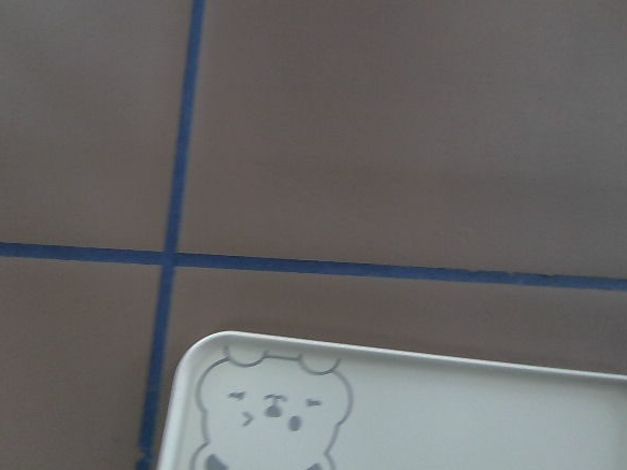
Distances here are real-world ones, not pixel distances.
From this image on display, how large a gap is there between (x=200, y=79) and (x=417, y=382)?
0.908 feet

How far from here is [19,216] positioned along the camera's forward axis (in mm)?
334

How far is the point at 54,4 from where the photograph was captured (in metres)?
0.358

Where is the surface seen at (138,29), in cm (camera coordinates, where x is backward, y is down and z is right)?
(-36.8, -15.2, -13.0)

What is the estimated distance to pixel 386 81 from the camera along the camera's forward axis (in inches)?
15.90

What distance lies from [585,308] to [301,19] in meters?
0.325

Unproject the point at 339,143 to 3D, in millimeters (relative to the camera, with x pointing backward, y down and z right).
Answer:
(-388, -71, 20)

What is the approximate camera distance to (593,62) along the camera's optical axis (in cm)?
44.7

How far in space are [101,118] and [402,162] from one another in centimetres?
22.7

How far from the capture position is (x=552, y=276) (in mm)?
408

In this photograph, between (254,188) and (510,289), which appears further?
(510,289)

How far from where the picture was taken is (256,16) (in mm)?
388

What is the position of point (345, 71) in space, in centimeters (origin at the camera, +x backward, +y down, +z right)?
(-39.8, -13.0, 2.6)

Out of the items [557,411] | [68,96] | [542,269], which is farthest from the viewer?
[542,269]

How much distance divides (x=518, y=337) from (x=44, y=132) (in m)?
0.383

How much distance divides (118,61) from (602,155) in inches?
15.86

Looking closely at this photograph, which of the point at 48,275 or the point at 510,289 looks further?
the point at 510,289

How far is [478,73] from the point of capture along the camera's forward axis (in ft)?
1.385

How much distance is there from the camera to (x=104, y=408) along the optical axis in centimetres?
32.8

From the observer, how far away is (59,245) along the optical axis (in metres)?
0.337

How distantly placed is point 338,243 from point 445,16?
0.217 m

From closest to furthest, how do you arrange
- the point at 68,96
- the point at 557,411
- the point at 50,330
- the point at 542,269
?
1. the point at 50,330
2. the point at 68,96
3. the point at 557,411
4. the point at 542,269
